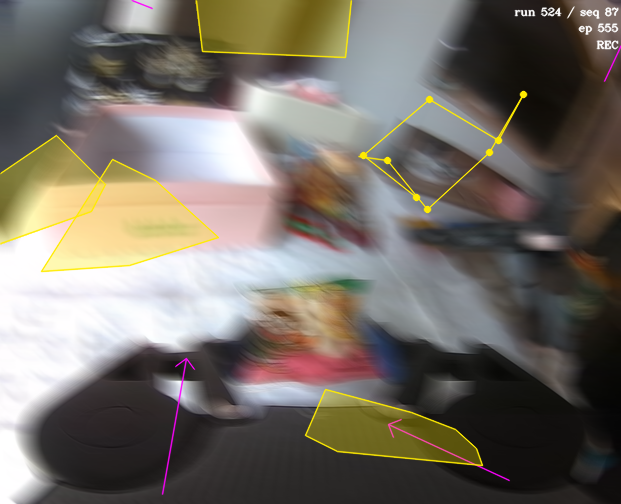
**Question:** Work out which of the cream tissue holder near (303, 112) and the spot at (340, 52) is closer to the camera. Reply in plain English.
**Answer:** The cream tissue holder near (303, 112) is closer.

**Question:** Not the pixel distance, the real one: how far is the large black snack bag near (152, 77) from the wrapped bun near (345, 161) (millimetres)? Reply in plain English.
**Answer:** 305 mm or so.

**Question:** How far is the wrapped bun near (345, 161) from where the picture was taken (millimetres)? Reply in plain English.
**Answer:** Maybe 371 mm.

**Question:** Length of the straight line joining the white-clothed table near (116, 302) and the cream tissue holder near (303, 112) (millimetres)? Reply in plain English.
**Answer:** Close to 367 mm.

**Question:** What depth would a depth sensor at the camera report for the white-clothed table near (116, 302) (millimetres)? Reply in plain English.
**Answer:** Around 166 mm.

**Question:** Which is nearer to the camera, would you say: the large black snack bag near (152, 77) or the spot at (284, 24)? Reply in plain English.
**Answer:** The large black snack bag near (152, 77) is nearer.

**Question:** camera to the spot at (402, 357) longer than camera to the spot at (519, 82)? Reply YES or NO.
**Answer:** NO

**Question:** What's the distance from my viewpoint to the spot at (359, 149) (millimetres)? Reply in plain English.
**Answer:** Roughly 487 mm from the viewpoint.

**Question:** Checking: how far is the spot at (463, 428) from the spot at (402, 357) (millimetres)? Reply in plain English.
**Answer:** That's roughly 51 mm.

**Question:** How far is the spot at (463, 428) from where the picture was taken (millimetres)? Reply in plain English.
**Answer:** 49 mm from the camera.

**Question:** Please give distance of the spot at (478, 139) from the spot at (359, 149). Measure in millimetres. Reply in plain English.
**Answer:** Roughly 1236 mm in a straight line.

